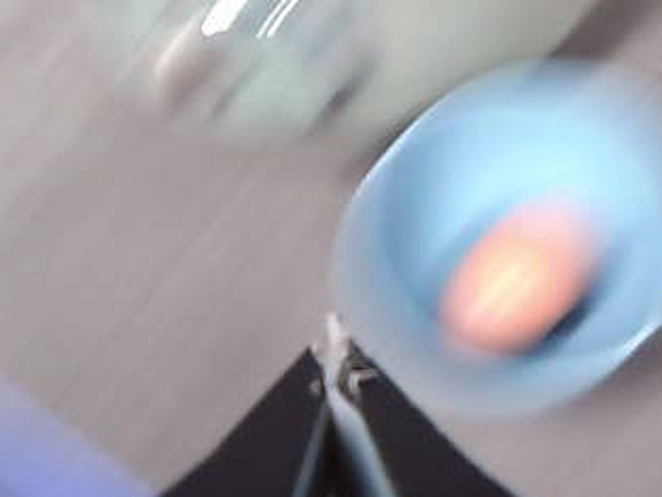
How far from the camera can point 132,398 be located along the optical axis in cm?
40.5

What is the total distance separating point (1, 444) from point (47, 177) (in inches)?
5.26

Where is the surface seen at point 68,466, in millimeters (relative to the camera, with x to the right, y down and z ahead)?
(-106, 88, 397)

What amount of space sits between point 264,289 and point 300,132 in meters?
0.071

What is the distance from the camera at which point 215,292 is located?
1.381ft

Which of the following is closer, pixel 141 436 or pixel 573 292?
pixel 573 292

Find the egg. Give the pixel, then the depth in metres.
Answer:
[520,275], 0.350 metres

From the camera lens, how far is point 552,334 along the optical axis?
36.5 centimetres

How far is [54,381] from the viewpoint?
1.368 feet

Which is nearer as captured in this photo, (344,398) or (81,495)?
(344,398)

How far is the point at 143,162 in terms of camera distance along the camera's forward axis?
46.4cm

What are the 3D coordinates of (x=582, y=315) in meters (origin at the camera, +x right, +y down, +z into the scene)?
(0.095, 0.025, 0.365)

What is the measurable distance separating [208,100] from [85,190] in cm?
11.4

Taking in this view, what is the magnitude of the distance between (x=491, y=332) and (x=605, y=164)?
8.0 centimetres

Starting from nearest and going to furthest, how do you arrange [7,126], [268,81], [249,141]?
[268,81] → [249,141] → [7,126]

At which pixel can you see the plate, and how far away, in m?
[404, 219], 0.378 m

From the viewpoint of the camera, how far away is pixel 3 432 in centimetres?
41.1

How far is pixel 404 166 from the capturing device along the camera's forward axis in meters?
0.370

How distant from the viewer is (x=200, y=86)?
37.0cm
